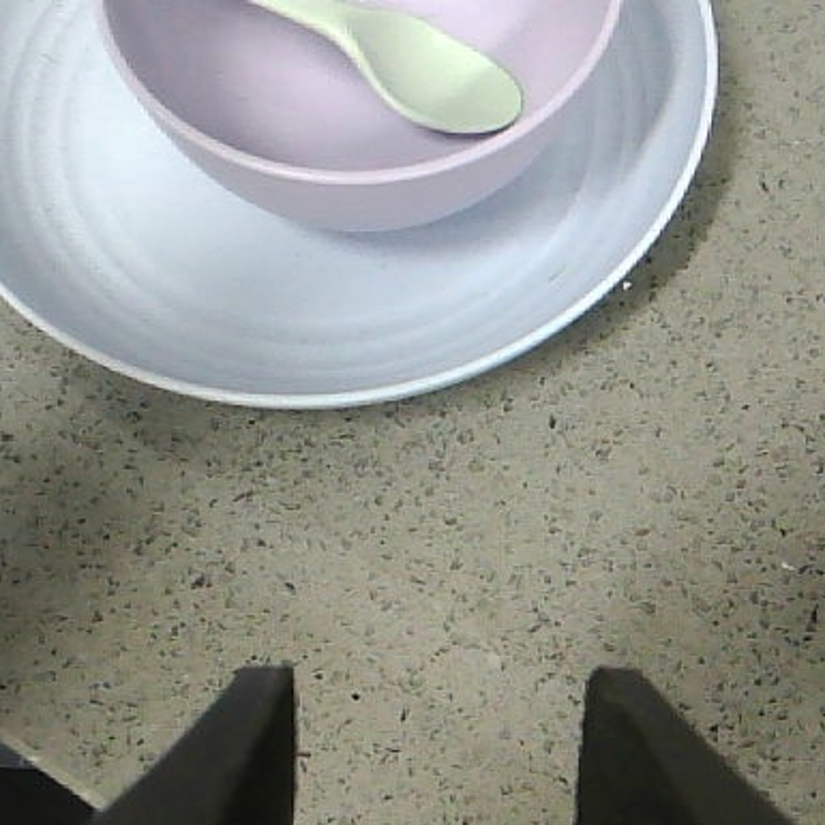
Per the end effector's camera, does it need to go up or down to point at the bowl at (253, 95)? up
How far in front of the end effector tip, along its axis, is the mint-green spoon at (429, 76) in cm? 24.0
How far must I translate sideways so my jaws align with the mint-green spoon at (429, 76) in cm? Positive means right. -0.3
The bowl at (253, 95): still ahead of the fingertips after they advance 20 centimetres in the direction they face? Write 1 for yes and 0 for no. 1
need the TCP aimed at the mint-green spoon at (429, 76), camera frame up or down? up
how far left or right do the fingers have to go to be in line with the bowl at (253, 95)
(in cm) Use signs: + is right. -5.5
